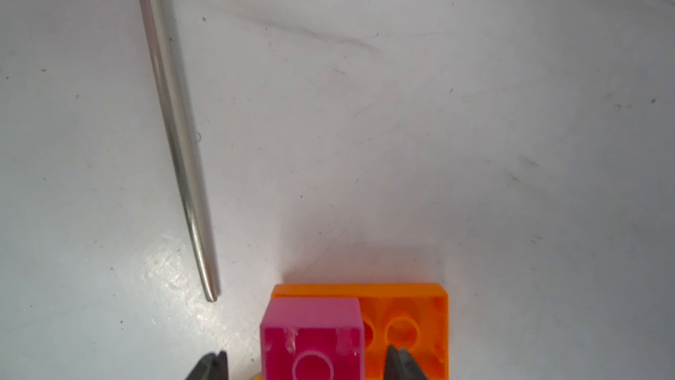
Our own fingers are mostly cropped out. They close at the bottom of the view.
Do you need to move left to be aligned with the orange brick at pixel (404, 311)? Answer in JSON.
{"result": false}
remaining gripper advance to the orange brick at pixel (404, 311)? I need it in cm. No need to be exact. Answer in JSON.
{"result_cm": 3}
